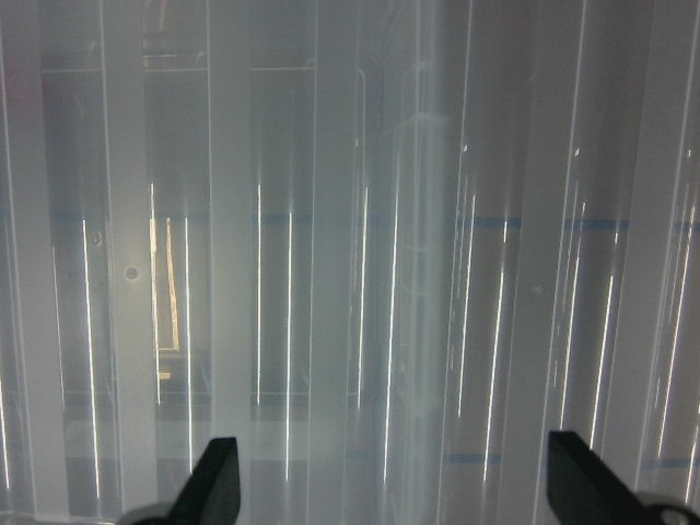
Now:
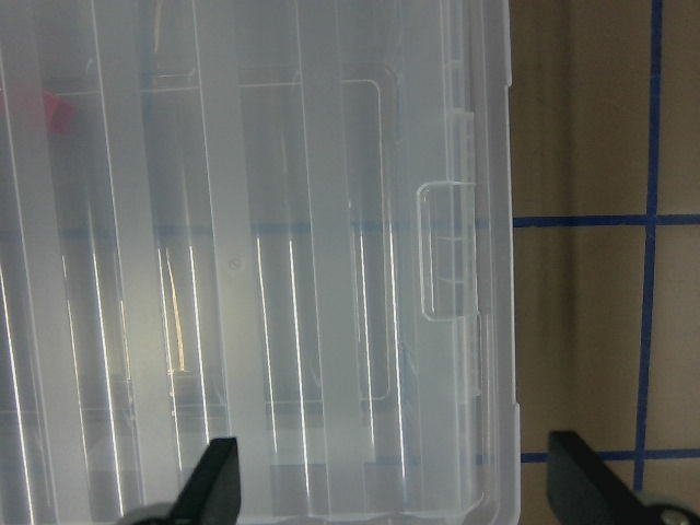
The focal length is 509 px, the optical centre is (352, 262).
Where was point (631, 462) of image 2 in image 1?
hidden
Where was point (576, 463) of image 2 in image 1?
on the gripper
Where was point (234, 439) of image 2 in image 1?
on the gripper
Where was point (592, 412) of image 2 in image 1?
hidden
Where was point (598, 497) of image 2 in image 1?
on the gripper
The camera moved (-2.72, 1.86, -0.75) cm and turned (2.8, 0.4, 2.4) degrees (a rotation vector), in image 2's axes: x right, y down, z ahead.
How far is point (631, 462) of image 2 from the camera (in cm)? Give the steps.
Same point in image 1: hidden, so can't triangulate
Estimated depth ≈ 51.4 cm
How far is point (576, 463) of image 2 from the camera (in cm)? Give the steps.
Same point in image 1: it moves with the camera, so can't triangulate
Estimated depth ≈ 12.5 cm
